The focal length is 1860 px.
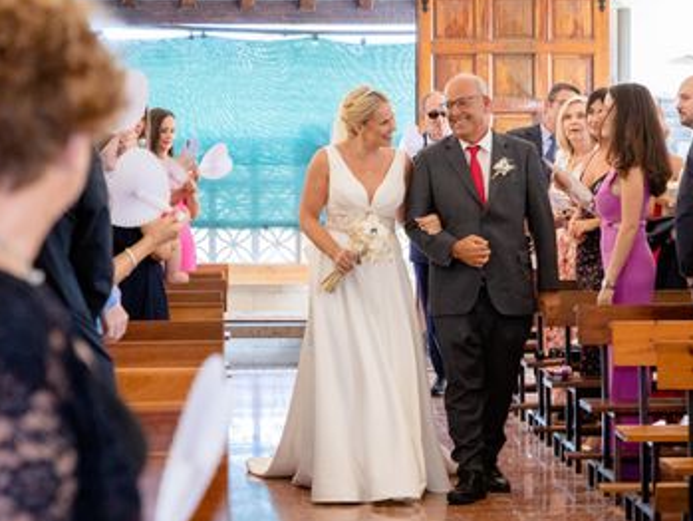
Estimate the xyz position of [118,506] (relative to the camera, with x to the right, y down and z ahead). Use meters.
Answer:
(-0.24, 0.26, 1.96)

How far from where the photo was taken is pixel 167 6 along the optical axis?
20622mm

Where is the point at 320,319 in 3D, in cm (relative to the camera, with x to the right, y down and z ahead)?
(-12, 27, 858)

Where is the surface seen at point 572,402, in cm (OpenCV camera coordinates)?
(117, 74, 960)

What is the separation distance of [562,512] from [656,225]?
2.00 metres

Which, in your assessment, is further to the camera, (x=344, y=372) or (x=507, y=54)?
(x=507, y=54)

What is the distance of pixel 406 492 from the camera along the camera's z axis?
332 inches

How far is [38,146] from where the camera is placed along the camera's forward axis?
74.6 inches

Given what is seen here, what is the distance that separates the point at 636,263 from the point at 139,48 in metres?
13.1

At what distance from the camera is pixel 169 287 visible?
10.8m

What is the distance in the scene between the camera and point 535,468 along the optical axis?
9.43 m

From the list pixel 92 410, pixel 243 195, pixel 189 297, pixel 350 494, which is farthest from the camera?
pixel 243 195

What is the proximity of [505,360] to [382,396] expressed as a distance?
0.60 metres

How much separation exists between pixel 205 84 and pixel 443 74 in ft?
18.6

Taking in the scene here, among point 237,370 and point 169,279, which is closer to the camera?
point 169,279

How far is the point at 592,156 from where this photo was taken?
1029 centimetres

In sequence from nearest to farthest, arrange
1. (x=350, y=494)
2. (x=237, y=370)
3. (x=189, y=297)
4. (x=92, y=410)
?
(x=92, y=410) → (x=350, y=494) → (x=189, y=297) → (x=237, y=370)

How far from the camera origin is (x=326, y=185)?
858 cm

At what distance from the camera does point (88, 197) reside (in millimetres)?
4625

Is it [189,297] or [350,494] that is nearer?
[350,494]

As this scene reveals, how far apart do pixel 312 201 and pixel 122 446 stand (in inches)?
261

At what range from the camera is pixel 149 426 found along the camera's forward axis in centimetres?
417

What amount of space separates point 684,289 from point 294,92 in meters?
11.7
